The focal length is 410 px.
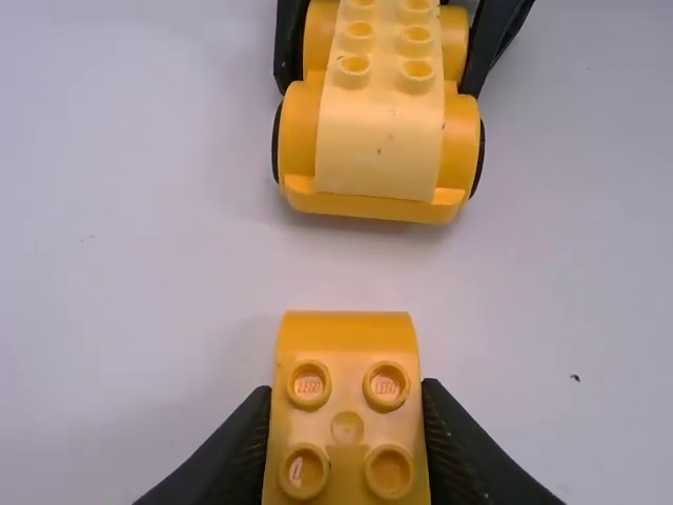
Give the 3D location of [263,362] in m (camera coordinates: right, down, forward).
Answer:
(-0.022, 0.028, 0.109)

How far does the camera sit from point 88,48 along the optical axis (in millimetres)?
171

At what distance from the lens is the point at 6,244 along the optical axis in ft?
0.404

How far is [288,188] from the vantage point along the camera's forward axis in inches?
4.48

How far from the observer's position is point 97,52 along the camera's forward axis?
170 mm

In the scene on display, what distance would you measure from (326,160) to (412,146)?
2.2 centimetres

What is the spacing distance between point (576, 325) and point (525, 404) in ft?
0.098

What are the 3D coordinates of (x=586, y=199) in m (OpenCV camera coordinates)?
(0.084, -0.020, 0.142)

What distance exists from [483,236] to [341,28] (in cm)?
7.7

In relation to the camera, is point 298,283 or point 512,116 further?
point 512,116

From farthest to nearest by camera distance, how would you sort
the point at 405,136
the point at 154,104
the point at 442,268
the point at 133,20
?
the point at 133,20
the point at 154,104
the point at 442,268
the point at 405,136

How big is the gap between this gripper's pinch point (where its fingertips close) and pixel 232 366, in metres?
0.033

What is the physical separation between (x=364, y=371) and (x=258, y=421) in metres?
0.024

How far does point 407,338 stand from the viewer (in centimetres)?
9.3

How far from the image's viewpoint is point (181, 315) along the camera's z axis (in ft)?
0.375

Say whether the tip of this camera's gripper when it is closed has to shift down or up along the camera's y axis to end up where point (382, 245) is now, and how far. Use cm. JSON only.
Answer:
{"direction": "up", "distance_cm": 3.8}

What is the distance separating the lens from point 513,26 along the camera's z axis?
16.7cm

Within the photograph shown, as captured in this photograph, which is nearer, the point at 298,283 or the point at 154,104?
the point at 298,283

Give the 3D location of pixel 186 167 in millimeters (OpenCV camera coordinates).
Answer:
(-55, -31, 141)

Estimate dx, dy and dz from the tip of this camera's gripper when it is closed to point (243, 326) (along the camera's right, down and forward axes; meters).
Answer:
(-0.029, -0.015, 0.019)

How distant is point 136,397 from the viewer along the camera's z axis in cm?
10.3

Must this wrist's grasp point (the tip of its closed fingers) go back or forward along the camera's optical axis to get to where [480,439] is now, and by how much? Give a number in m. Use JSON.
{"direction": "back", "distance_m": 0.029}

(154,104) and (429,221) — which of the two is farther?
(154,104)

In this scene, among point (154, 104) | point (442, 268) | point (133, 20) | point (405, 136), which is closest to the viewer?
point (405, 136)

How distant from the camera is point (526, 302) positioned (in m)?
0.121

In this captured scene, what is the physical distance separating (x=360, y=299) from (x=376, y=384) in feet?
0.117

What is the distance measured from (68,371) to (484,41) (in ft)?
0.510
